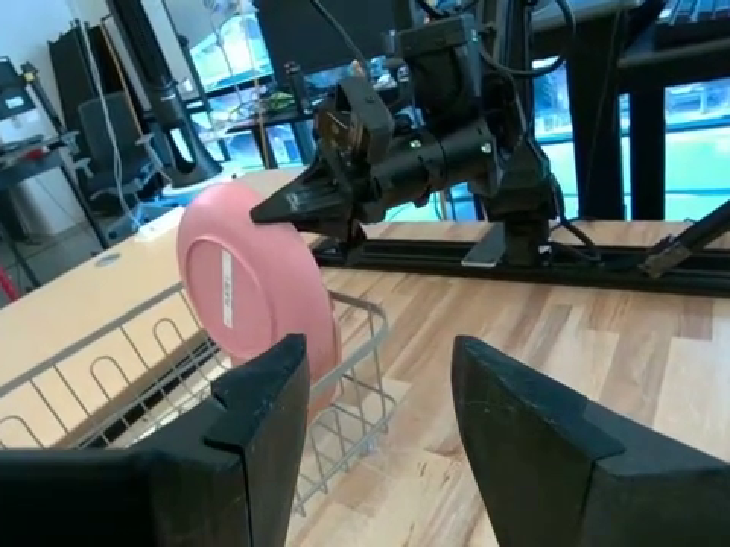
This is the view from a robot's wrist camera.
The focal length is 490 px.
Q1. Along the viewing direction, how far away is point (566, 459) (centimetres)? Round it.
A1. roughly 6 cm

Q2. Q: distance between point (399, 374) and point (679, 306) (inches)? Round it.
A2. roughly 12 in

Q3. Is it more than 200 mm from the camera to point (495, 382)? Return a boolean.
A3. false

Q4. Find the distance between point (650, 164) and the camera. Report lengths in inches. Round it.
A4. roughly 51 in

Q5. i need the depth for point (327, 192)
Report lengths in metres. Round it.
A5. roughly 0.38 m

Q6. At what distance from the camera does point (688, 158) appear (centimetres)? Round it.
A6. roughly 255 cm

